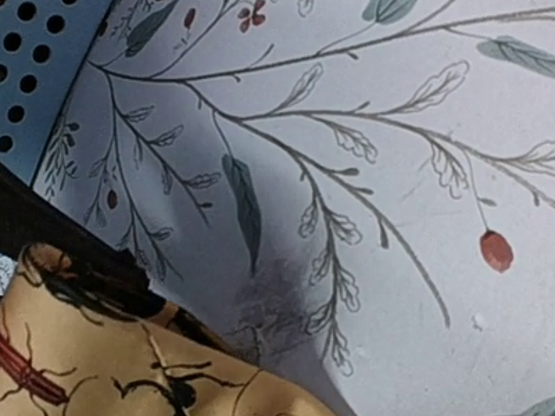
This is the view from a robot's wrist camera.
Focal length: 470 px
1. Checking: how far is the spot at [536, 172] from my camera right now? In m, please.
0.081
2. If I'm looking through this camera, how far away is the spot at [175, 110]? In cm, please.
15.2
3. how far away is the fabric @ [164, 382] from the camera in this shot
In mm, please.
82
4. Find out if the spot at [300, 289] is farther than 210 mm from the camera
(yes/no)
No
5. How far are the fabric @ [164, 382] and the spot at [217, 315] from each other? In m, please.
0.038
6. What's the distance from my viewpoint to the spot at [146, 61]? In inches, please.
6.8
